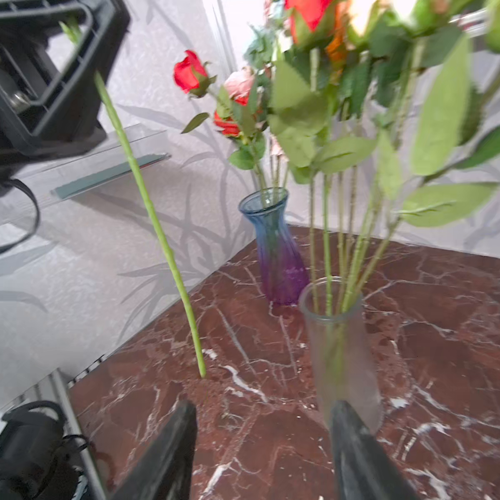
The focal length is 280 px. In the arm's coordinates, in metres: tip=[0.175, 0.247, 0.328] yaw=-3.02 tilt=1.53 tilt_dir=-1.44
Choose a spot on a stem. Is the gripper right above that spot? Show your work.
Stem: at (99, 80)
Going straight down, the gripper lands: below the image
Gap right in the image: about -0.057 m
Gap up in the image: about 0.125 m
Image right, in the arm's axes = (cos(yaw), sin(yaw)) = (cos(-3.02), sin(-3.02)) = (-0.993, -0.121)
Image up, in the arm's axes = (-sin(yaw), cos(yaw)) = (0.121, -0.993)
Move = gap right * image right + gap up * image up = -0.057 * (-0.993, -0.121) + 0.125 * (0.121, -0.993) = (0.072, -0.117) m
New position = tip + move = (0.175, 0.247) + (0.072, -0.117) = (0.247, 0.130) m
Distance to move = sqrt(0.072^2 + (-0.117)^2) = 0.137 m
Lined up (within 0.02 m)? 0.137 >= 0.02, so no
